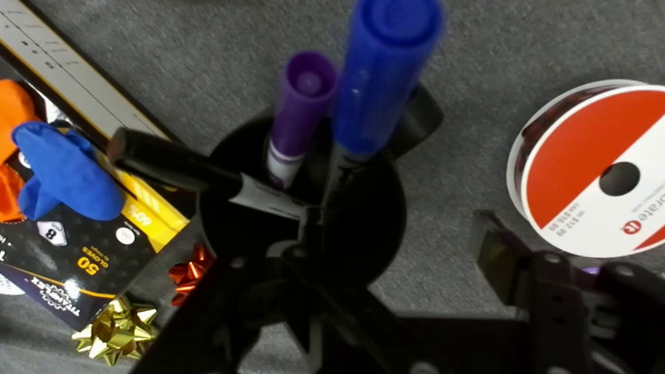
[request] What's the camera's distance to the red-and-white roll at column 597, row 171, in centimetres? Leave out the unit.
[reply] 20.5
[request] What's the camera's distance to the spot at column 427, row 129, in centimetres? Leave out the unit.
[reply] 14.5
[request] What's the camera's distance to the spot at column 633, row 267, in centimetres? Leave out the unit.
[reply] 11.3
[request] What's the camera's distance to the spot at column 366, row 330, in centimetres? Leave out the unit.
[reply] 8.1
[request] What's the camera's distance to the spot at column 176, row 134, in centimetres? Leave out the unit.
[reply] 25.5
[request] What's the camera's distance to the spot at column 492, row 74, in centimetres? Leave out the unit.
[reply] 21.6
